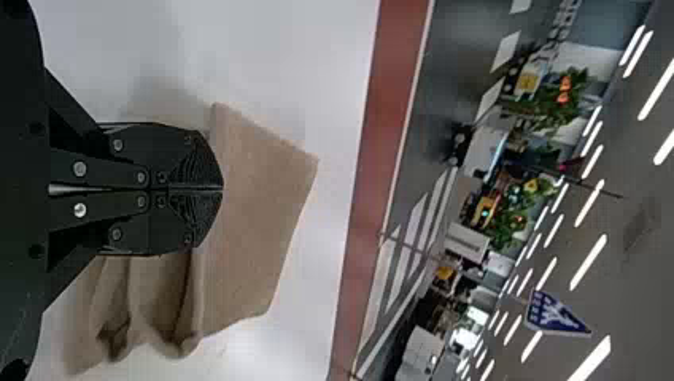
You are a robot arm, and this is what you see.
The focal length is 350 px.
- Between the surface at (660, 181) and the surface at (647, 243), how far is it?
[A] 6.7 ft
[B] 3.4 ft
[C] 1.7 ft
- B
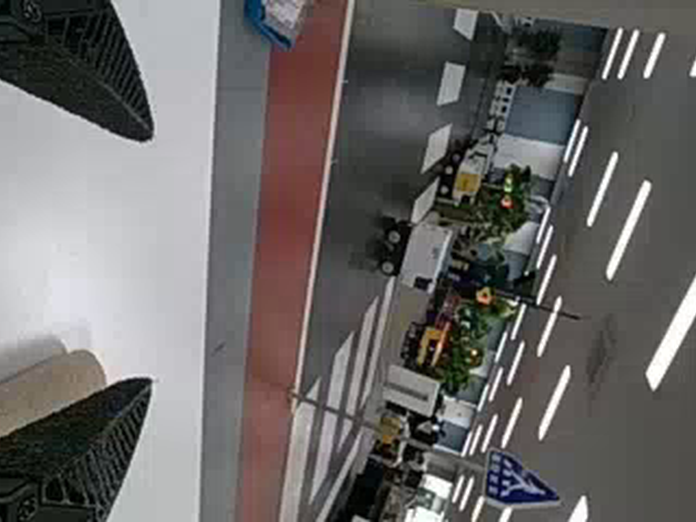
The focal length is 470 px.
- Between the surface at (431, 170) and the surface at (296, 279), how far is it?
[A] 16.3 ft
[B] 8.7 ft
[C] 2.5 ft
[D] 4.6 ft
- A
